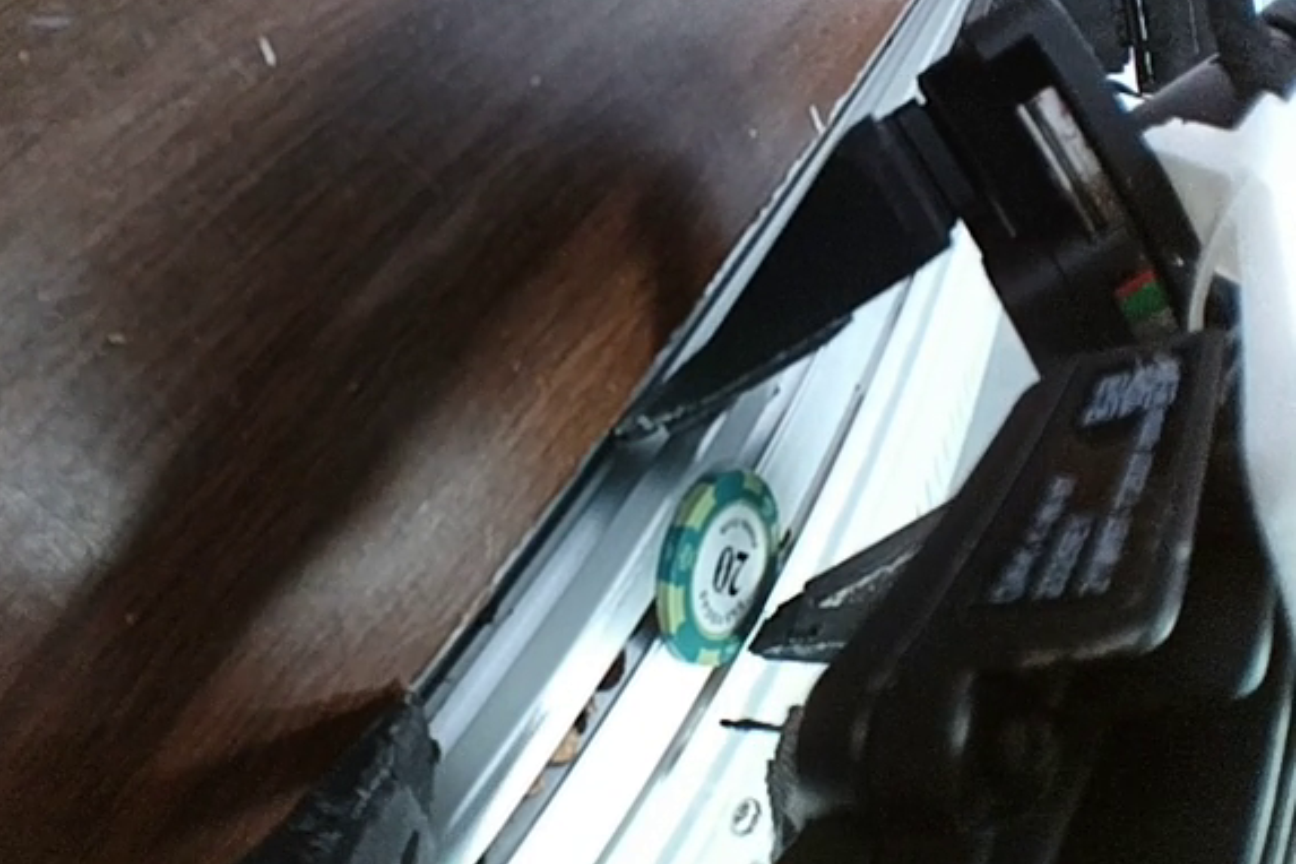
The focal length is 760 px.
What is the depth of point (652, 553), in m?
0.130
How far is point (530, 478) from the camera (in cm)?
10.8
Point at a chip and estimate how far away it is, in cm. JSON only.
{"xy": [720, 543], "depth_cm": 13.8}
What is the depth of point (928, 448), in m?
0.233
